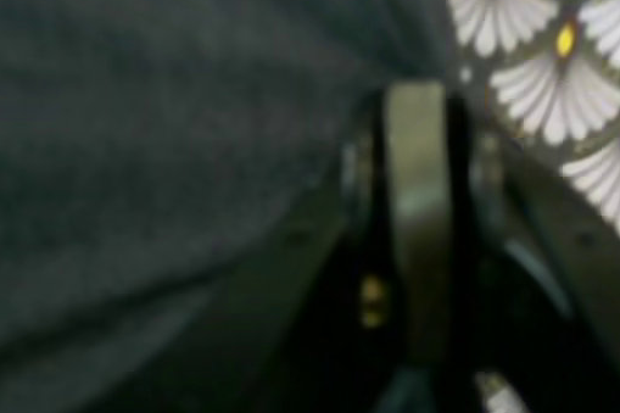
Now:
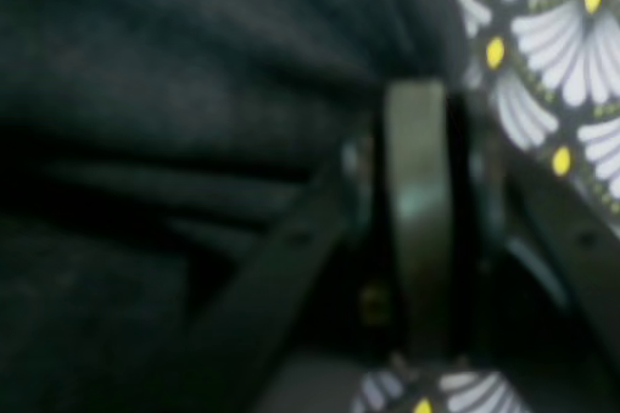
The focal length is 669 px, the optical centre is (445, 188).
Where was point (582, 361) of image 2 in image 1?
on the gripper
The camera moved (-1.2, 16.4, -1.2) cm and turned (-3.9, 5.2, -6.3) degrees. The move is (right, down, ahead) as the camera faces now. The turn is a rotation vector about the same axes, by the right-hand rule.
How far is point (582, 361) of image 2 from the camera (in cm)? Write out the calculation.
Same point in image 1: it moves with the camera, so can't triangulate
Depth by eye ~ 7.2 cm
